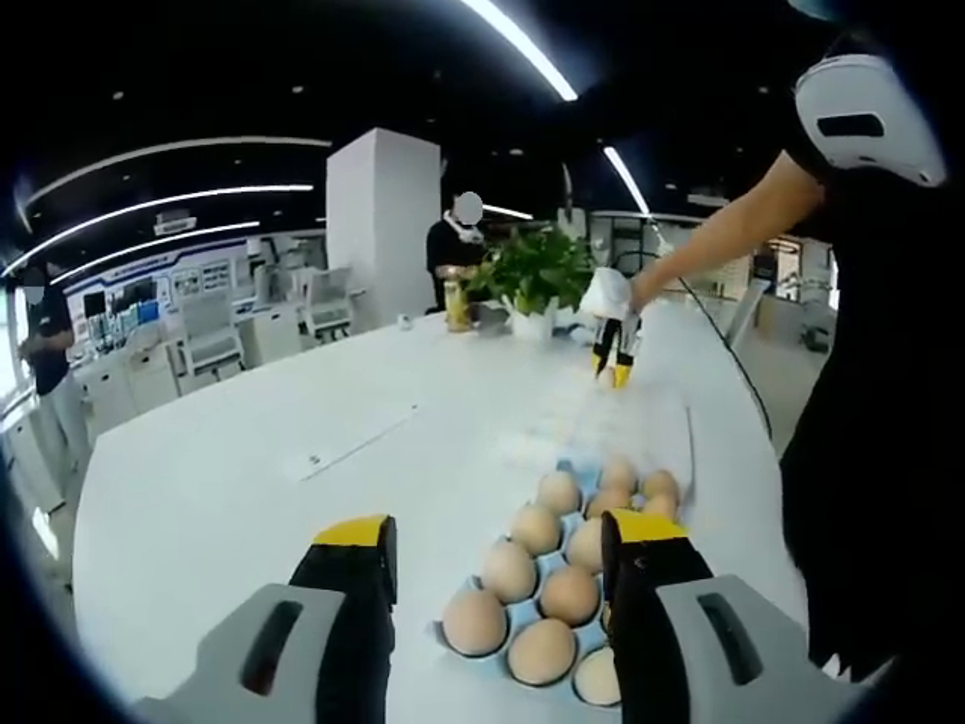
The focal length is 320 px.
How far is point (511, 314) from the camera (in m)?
0.933
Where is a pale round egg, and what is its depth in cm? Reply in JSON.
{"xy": [507, 573], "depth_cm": 18.3}
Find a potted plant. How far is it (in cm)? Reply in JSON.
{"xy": [540, 270], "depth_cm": 75.9}
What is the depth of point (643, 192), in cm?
380.5
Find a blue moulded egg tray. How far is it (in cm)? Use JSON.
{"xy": [523, 614], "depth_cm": 16.0}
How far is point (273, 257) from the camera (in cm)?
401.5
